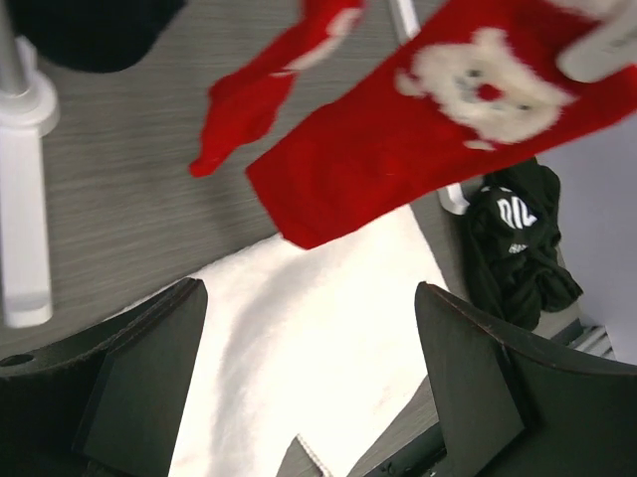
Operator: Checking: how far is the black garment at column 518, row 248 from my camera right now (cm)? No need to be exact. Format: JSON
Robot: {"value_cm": 54}
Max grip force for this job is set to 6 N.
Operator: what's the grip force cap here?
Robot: The grip force is capped at 6 N.
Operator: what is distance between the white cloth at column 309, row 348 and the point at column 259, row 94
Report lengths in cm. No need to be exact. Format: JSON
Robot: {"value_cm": 29}
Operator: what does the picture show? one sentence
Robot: A gripper's two dark fingers point toward a white cloth on a grey wood-look floor, with red fabric items hanging in front, white rack-like parts around, and a black bundle of cloth to the right.
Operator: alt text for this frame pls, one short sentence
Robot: Wrist camera view of red fabric with a white animal face hanging above a floor with scattered cloth.
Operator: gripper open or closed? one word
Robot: Open
